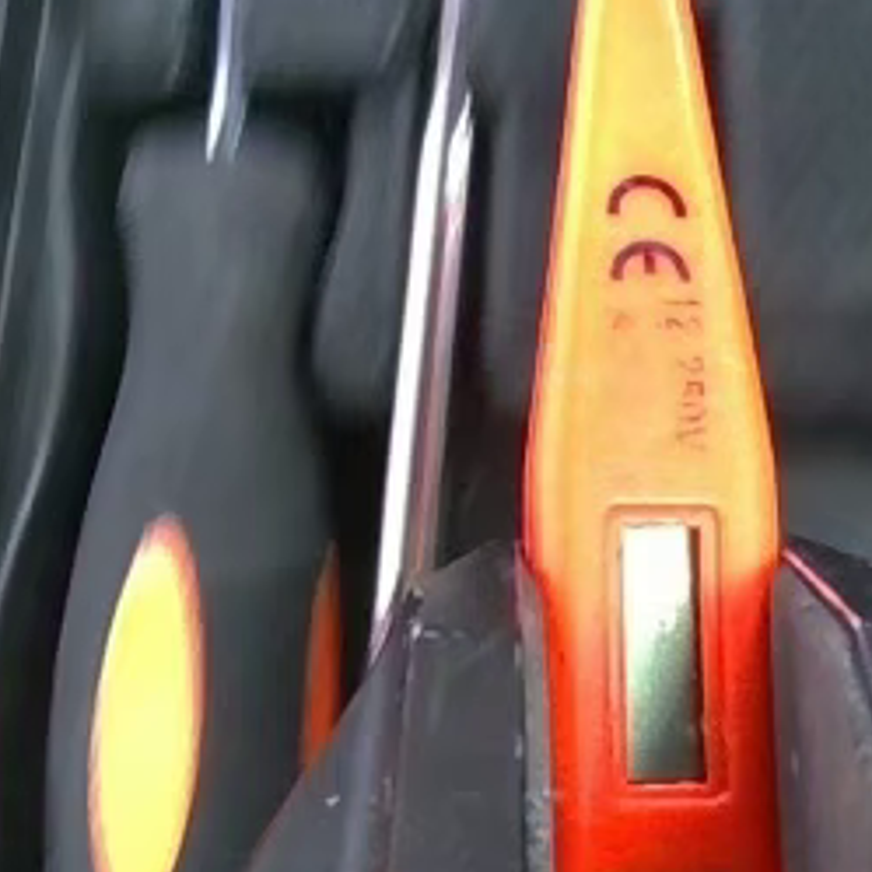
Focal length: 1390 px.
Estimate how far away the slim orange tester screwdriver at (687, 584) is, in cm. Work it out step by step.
True span ~ 1.5 cm
Endpoints: (539, 590), (773, 581)
Span in pixels = sqrt((773 - 539)**2 + (590 - 581)**2) = 234 px
Depth = focal length * true span / span in pixels = 1390 * 1.5 / 234 = 8.9 cm
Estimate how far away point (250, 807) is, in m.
0.11
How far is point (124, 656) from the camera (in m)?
0.11
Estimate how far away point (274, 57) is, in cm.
12.5
